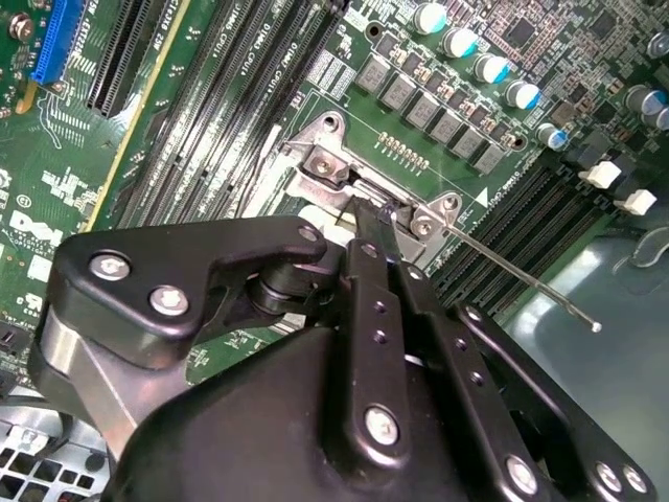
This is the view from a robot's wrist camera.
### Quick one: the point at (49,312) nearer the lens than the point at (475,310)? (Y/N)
Y

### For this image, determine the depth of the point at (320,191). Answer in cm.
15.2 centimeters

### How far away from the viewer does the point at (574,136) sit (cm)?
15.0 centimeters

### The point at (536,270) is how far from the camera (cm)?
17.6 centimeters

